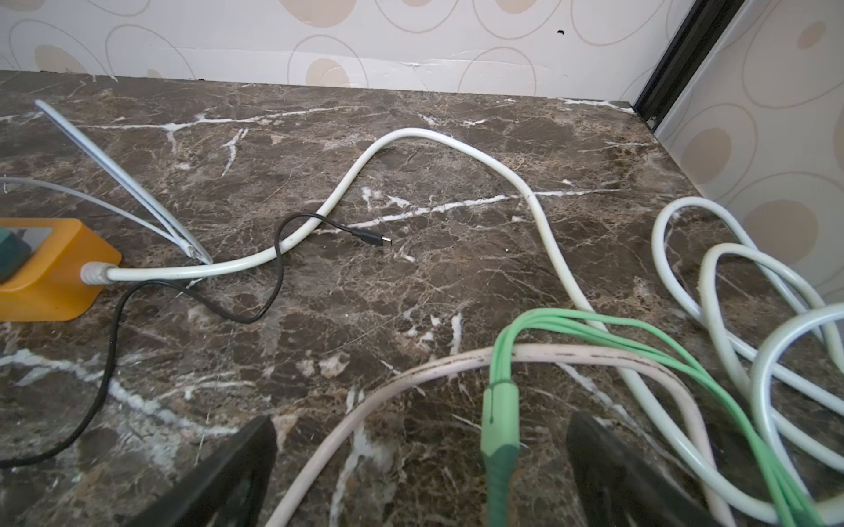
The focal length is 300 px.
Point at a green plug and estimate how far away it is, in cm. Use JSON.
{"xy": [499, 427], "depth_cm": 10.0}
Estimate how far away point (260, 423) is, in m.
0.088
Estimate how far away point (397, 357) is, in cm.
17.0
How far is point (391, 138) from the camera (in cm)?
28.1
